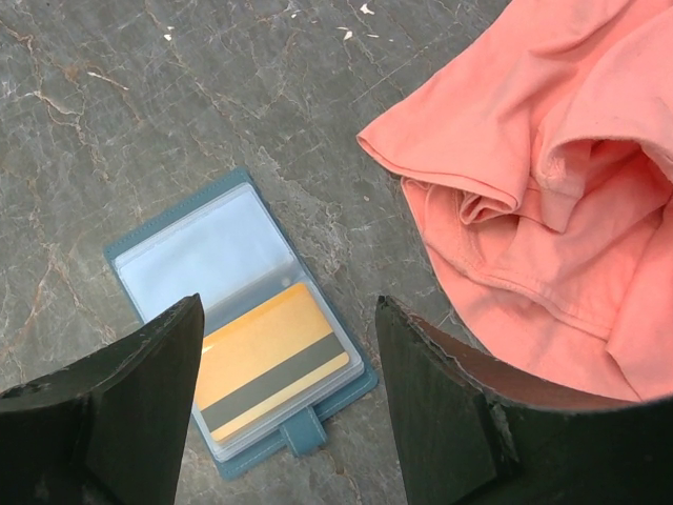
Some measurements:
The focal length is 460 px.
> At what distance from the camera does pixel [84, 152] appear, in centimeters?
29.2 cm
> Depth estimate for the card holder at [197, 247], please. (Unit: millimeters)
267 mm
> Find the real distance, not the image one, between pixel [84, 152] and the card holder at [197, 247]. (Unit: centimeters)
11.1 cm
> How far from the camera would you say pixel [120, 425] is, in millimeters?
75 mm
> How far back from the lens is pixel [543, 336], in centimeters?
27.3 cm
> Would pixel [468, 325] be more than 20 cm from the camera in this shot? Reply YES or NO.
YES
